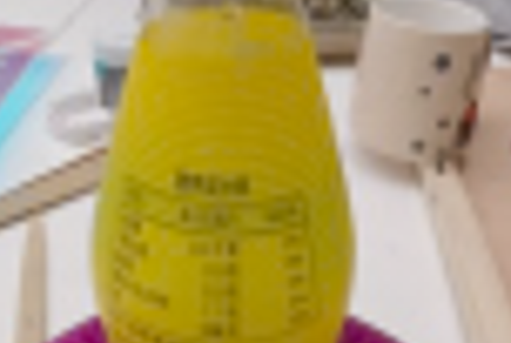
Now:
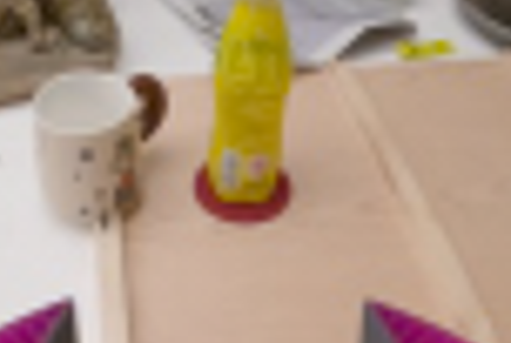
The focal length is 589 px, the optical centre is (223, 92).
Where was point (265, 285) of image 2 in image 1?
out of view
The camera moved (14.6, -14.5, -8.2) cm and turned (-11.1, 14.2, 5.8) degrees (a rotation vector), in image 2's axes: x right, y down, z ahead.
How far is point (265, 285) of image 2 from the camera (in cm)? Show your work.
In image 1: out of view, so can't triangulate
Estimated depth ≈ 45.5 cm
